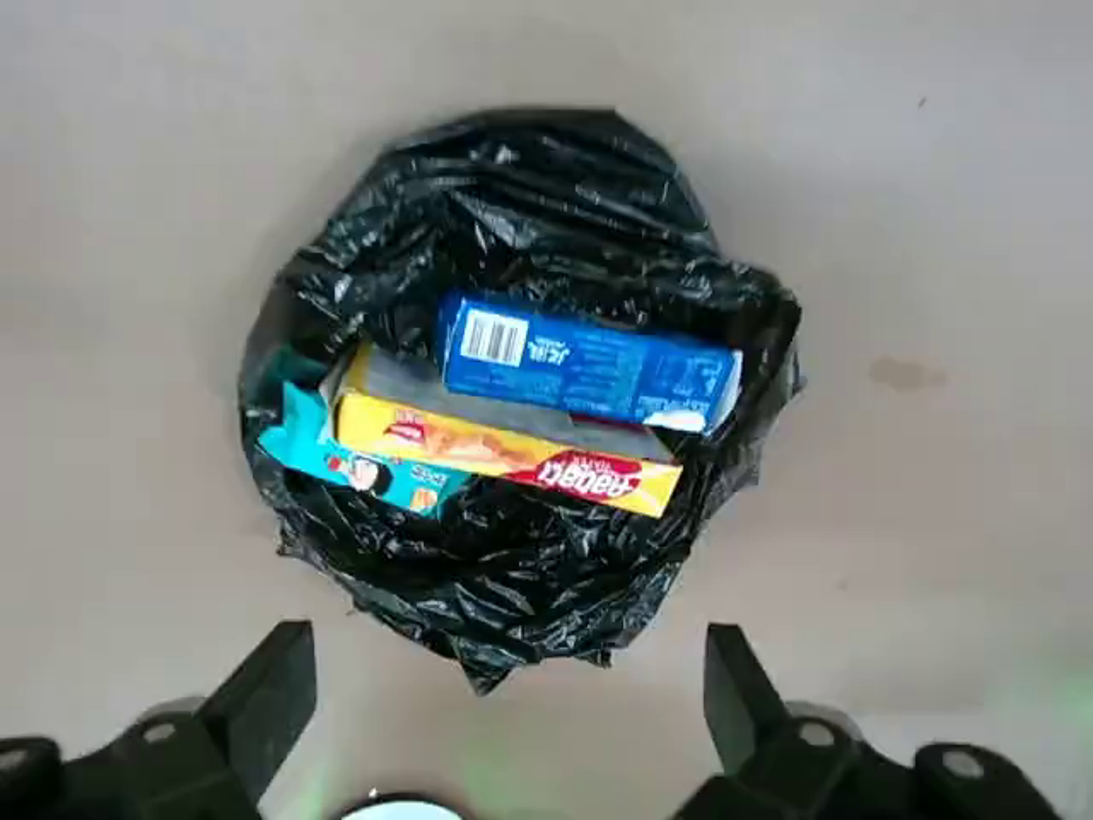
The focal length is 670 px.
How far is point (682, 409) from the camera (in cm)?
42.4
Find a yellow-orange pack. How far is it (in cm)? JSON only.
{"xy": [397, 410], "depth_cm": 35.2}
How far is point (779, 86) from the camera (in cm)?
40.2
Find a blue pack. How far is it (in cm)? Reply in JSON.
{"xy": [502, 351], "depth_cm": 37.8}
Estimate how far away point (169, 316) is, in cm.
40.2
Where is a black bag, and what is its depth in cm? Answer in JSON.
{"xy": [564, 212], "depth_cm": 38.2}
